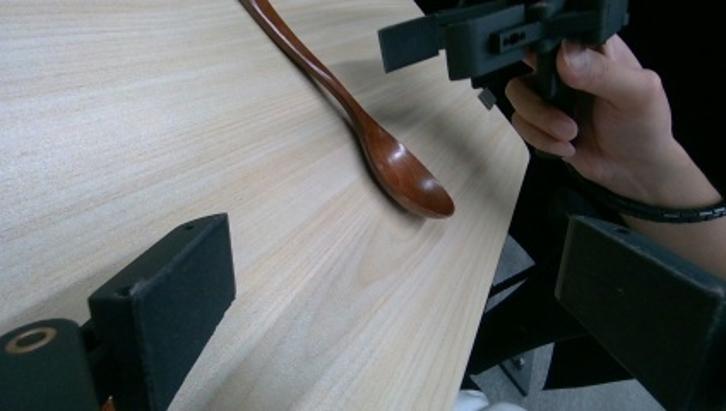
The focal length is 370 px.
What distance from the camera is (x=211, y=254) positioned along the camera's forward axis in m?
0.08

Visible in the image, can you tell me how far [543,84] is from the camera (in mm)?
216

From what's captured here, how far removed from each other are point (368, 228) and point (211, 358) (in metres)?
0.10

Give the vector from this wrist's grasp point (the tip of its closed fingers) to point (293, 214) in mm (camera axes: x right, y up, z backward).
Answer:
(-39, 4, -44)

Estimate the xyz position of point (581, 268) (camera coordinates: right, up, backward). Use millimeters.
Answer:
(52, -15, -88)

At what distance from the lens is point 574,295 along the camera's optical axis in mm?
91

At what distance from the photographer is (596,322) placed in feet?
0.28

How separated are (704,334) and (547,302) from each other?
1.256 ft

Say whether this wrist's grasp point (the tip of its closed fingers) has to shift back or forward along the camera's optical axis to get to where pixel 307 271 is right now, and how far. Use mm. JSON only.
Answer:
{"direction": "forward", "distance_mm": 34}

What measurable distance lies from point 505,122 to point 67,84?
1.356 feet

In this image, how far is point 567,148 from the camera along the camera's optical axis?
0.24 metres

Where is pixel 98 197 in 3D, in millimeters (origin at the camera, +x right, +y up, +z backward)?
(-80, 2, -111)

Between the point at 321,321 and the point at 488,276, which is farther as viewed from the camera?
the point at 488,276

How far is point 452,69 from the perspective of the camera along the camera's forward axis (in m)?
0.17

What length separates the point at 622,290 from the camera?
0.252 ft

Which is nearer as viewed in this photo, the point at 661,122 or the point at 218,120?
the point at 218,120

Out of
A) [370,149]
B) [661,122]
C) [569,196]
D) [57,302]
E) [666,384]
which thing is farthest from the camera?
[569,196]

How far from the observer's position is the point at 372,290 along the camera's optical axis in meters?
0.17

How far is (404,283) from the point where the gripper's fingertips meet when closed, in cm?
7.5

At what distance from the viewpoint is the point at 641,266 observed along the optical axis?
7.2cm

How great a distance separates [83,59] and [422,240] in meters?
0.17

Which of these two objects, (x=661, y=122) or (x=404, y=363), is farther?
(x=661, y=122)

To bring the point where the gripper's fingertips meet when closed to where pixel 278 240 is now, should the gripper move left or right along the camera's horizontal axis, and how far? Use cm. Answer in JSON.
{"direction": "left", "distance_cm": 4.3}

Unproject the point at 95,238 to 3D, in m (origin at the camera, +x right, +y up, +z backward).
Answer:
(-0.077, -0.009, -0.105)

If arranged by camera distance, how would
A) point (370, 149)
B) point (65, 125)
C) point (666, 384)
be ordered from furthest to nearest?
point (370, 149) > point (65, 125) > point (666, 384)

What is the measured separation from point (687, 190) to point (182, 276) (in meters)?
0.32

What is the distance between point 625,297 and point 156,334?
9.0 cm
